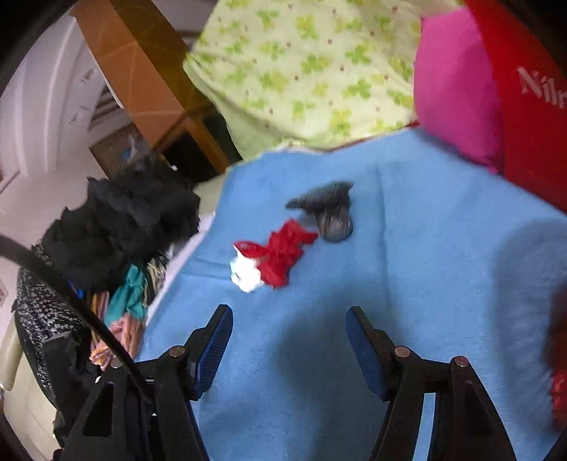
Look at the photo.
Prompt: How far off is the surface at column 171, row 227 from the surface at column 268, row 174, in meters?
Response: 0.37 m.

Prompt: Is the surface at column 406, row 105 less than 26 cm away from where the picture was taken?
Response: No.

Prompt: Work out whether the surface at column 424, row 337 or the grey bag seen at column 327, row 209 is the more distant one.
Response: The grey bag seen at column 327, row 209.

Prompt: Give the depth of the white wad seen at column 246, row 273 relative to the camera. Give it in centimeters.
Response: 34 cm.

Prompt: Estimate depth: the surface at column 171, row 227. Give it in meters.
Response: 0.68 m.

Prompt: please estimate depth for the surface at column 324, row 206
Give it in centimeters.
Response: 30 cm.

